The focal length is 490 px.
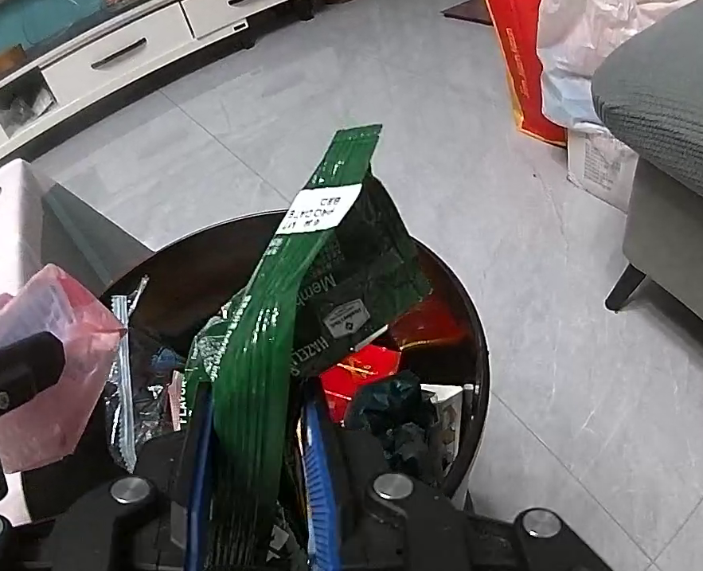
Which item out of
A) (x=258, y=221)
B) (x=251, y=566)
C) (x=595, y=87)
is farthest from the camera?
(x=595, y=87)

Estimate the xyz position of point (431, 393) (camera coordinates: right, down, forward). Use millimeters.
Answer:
(40, 52, 230)

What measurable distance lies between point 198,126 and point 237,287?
1.303m

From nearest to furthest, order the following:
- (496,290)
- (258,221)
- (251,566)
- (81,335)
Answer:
(251,566)
(81,335)
(258,221)
(496,290)

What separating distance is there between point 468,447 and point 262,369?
94 mm

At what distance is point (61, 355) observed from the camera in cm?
14.0

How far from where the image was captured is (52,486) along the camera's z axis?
18.7cm

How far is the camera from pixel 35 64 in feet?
4.592

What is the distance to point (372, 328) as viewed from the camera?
0.415 feet

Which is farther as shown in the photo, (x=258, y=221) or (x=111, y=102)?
(x=111, y=102)

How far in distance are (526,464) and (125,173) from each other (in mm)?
1309

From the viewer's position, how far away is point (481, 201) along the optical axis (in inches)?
36.29

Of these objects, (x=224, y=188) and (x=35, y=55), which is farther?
(x=35, y=55)

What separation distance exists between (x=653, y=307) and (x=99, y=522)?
0.802 m

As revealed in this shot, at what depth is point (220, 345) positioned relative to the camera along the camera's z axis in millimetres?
114

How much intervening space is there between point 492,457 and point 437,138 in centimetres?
76.5

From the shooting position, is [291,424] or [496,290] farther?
[496,290]

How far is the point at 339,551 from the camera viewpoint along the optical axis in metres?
0.066

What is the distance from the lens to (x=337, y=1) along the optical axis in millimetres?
2121

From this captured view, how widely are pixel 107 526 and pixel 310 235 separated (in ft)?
0.253

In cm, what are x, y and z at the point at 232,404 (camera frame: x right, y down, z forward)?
(-2.4, 2.5, 9.8)

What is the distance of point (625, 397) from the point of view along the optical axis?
1.939ft

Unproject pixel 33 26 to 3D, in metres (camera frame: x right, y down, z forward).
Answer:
(-1.275, -1.091, 1.507)
